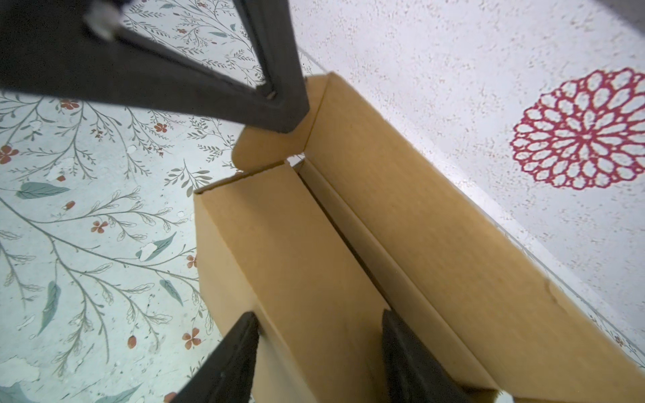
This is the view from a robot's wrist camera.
Aligning the claw with the tan-brown cardboard paper box near [366, 205] in the tool frame takes 2.3 cm to the right and 3.2 cm up.
For the fingertips to be even with the tan-brown cardboard paper box near [366, 205], the arm must advance 4.1 cm.
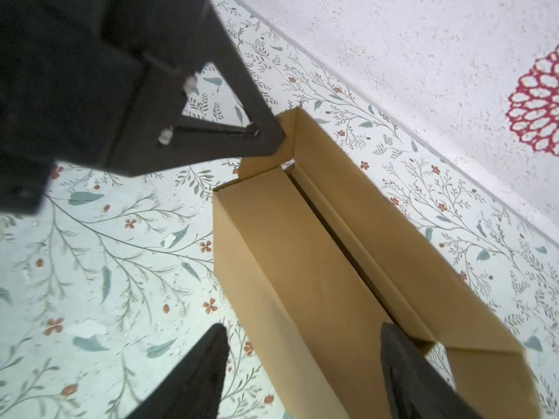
For the fingertips to be even with the tan-brown cardboard paper box near [310, 311], the arm must advance 2.5 cm.
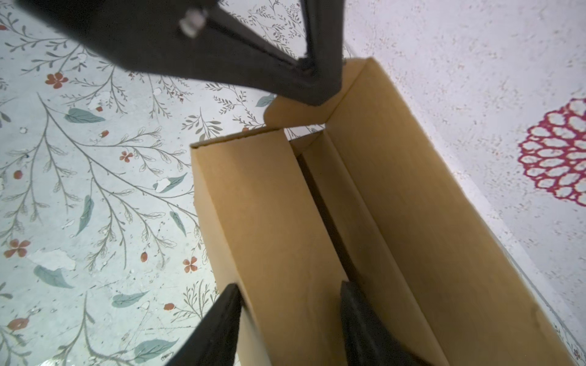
For the fingertips to be even with the box near [275, 215], the arm must advance 1.9 cm.
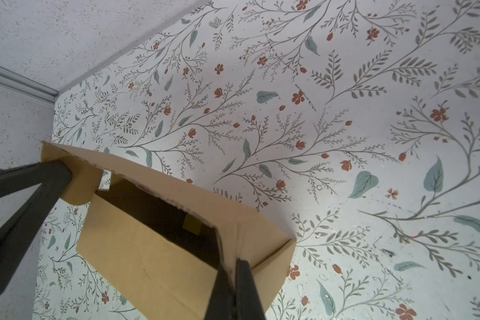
For the fingertips to be even with the tan-brown cardboard paper box near [158, 276], the arm must advance 2.7 cm.
